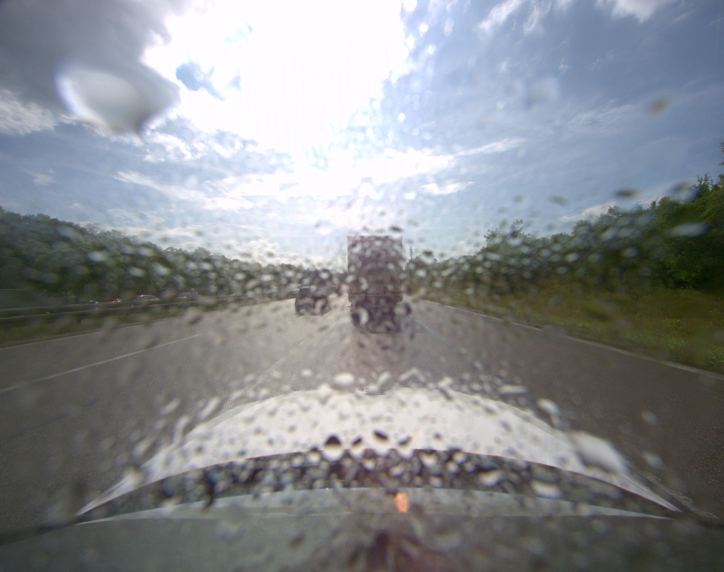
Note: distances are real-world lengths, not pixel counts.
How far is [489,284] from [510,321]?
717 inches

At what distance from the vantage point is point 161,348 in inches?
269

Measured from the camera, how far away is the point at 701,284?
11.1m

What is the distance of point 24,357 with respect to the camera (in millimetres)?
6000

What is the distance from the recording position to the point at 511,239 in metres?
29.7

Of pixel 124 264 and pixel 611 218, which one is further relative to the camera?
pixel 124 264

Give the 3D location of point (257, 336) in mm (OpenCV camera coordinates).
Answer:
(-3355, 1596, 8324)

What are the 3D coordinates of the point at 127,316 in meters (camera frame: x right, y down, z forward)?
(-10.71, 1.41, 12.11)

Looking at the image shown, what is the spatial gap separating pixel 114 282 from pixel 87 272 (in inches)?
226

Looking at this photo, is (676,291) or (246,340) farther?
(676,291)

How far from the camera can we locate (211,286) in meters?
67.7

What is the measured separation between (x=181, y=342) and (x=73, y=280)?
145 feet

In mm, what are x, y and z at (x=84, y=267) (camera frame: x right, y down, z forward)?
(-38404, -2303, 36796)

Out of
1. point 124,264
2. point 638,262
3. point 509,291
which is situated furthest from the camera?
point 124,264

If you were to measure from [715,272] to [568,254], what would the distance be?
8837 mm

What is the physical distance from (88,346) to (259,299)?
24.1 meters

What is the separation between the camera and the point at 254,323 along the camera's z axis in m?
11.1

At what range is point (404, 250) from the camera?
12411mm

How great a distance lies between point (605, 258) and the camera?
50.8 feet

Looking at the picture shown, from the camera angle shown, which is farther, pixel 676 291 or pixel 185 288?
pixel 185 288

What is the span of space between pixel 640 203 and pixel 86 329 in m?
28.6

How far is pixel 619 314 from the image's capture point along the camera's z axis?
40.2 ft

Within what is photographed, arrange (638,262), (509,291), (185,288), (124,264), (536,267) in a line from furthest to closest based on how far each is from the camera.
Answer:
(185,288), (124,264), (509,291), (536,267), (638,262)
